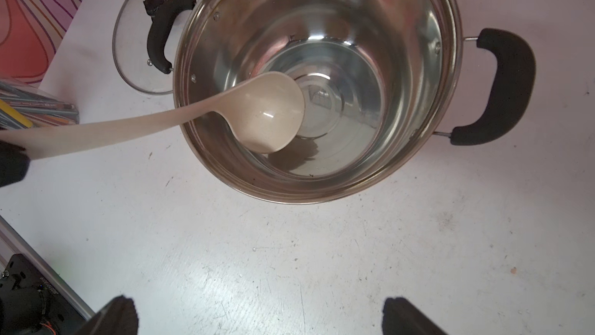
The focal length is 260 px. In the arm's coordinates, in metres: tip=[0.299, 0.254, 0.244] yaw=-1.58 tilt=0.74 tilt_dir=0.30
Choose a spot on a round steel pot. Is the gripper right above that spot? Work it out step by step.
Round steel pot: pixel (334, 10)
Going straight down, the gripper lands at: (316, 256)
Error right in the image ≈ 0.037 m
Error up in the image ≈ 0.272 m
Image right, in the arm's axes = (cos(yaw), sin(yaw)) = (cos(-1.58), sin(-1.58)) = (-0.009, -1.000)
Image up, in the arm's axes = (-sin(yaw), cos(yaw)) = (1.000, -0.009)
Move = error right × image right + error up × image up = 0.037 × (-0.009, -1.000) + 0.272 × (1.000, -0.009) = (0.272, -0.039) m
New position = tip + move = (0.299, 0.254) + (0.272, -0.039) = (0.571, 0.215) m
Distance to move = √(0.272² + (-0.039)²) = 0.275 m
Lined up (within 0.02 m)? 0.275 ≥ 0.02, so no
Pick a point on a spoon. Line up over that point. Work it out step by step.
Spoon: pixel (262, 106)
Going straight down, the gripper lands at: (316, 256)
Error right in the image ≈ -0.045 m
Error up in the image ≈ 0.154 m
Image right, in the arm's axes = (cos(yaw), sin(yaw)) = (cos(-1.58), sin(-1.58)) = (-0.009, -1.000)
Image up, in the arm's axes = (-sin(yaw), cos(yaw)) = (1.000, -0.009)
Move = error right × image right + error up × image up = -0.045 × (-0.009, -1.000) + 0.154 × (1.000, -0.009) = (0.154, 0.044) m
New position = tip + move = (0.299, 0.254) + (0.154, 0.044) = (0.453, 0.298) m
Distance to move = √(0.154² + 0.044²) = 0.160 m
Lined up before the move (within 0.02 m)? 0.160 ≥ 0.02, so no
